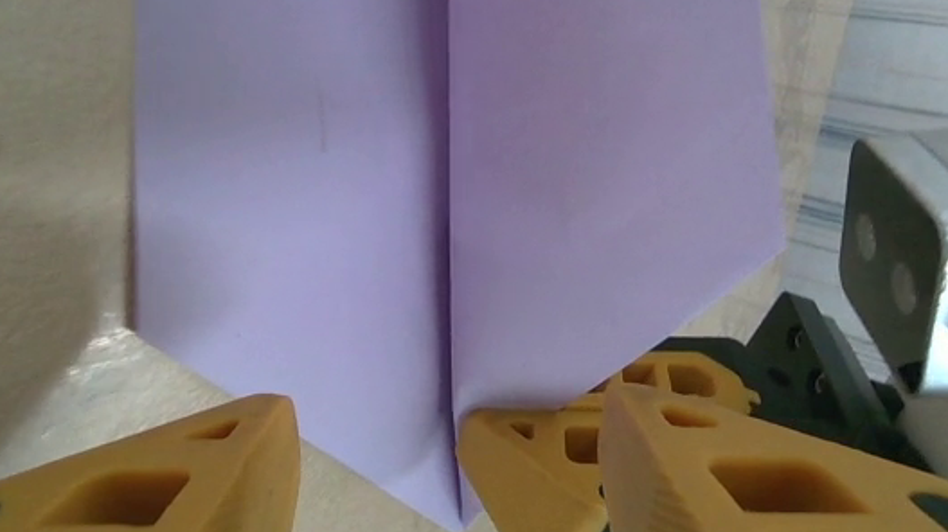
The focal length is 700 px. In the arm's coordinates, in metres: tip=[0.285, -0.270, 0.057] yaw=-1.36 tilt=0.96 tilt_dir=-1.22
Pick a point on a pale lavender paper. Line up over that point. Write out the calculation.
Pale lavender paper: at (614, 177)
Where the gripper would land: (242, 319)
Offset right in the image ≈ 0.054 m
Offset up in the image ≈ 0.018 m
Image right, in the arm's axes = (cos(yaw), sin(yaw)) = (cos(-1.36), sin(-1.36)) = (0.209, -0.978)
Image up, in the arm's axes = (-sin(yaw), cos(yaw)) = (0.978, 0.209)
Move = offset right × image right + offset up × image up = 0.054 × (0.209, -0.978) + 0.018 × (0.978, 0.209) = (0.029, -0.049) m
Target = tip + move = (0.285, -0.270) + (0.029, -0.049) = (0.314, -0.319) m
Length of the move = √(0.029² + (-0.049)²) = 0.057 m
Lined up before the move (within 0.02 m)? 0.057 ≥ 0.02, so no
